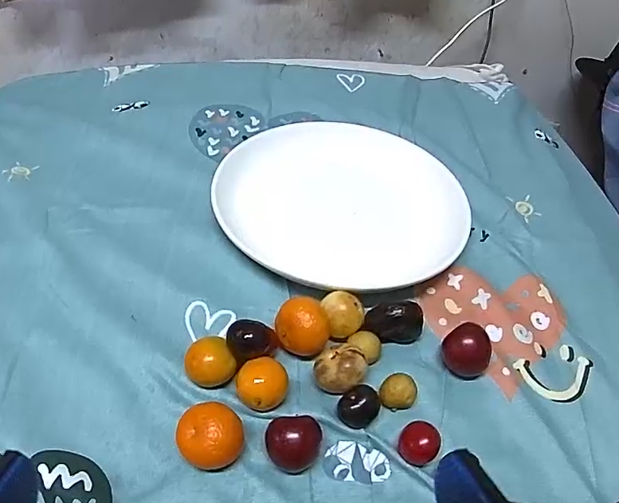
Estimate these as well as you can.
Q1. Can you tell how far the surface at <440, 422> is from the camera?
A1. Around 34.8 centimeters.

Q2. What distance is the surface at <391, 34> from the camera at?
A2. Around 120.6 centimeters.

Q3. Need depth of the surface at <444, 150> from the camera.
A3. Around 59.6 centimeters.

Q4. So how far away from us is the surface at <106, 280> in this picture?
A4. Around 41.6 centimeters.

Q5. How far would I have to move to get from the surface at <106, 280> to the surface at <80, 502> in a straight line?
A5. Around 20.9 centimeters.

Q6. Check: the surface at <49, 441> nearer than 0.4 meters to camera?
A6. Yes.

